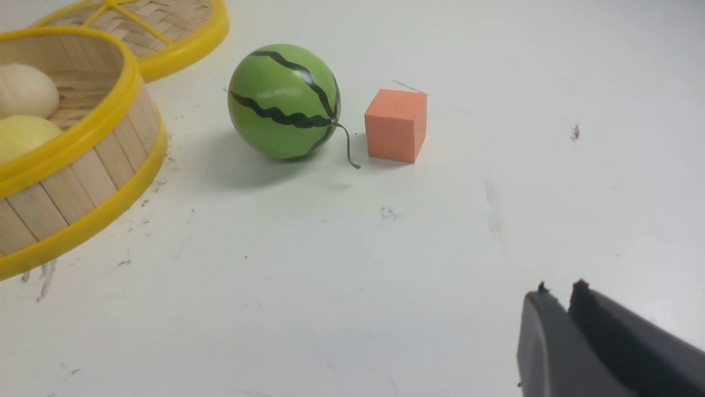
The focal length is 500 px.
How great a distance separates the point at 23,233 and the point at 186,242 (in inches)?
3.74

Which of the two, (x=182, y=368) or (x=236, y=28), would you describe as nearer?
(x=182, y=368)

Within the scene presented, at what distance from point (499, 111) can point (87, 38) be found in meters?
0.342

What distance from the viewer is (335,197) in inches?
13.99

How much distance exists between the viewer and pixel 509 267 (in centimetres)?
30.2

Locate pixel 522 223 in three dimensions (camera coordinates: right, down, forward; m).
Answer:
(0.104, 0.010, 0.326)

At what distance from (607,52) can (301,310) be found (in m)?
0.372

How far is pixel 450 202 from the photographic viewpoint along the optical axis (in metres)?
0.344

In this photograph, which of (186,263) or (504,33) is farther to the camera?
(504,33)

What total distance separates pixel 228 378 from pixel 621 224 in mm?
253

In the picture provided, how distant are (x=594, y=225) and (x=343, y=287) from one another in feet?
0.538

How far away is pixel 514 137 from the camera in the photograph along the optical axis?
0.388m

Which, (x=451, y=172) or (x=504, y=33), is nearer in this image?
(x=451, y=172)

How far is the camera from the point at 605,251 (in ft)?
1.002

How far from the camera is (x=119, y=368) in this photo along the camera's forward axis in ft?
0.894

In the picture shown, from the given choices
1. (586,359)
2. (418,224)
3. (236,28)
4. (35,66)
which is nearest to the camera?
(586,359)

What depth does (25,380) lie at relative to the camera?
270mm

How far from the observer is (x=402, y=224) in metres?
0.333

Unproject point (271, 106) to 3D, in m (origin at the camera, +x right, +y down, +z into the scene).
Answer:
(-0.059, -0.066, 0.324)

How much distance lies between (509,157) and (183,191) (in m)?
0.244

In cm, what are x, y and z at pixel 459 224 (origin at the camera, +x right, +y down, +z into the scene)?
(6.4, 1.1, 33.0)

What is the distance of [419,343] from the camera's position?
0.271 metres

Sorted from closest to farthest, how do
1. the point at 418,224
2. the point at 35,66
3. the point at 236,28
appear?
the point at 418,224
the point at 35,66
the point at 236,28
